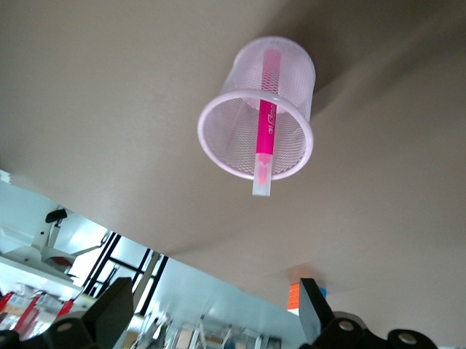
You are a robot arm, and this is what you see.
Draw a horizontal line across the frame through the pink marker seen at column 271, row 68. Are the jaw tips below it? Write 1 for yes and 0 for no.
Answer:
1.
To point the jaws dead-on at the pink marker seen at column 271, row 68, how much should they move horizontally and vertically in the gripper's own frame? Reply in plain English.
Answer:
Centering the claw on the pink marker seen at column 271, row 68 means moving it 38 mm right and 141 mm up.
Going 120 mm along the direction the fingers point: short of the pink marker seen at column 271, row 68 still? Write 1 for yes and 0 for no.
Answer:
0
